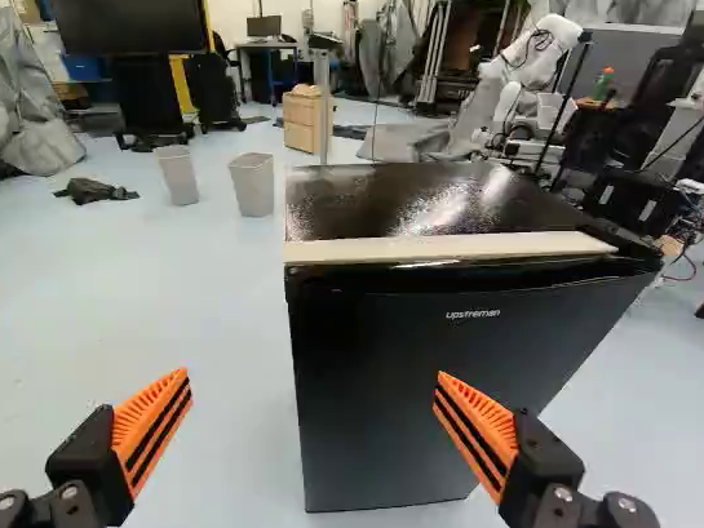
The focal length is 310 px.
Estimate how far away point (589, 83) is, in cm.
241.1
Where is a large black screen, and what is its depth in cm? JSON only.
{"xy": [132, 20], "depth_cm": 281.2}
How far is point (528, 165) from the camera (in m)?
2.052
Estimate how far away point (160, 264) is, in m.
1.806
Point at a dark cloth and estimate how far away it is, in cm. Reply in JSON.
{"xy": [94, 191], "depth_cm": 253.2}
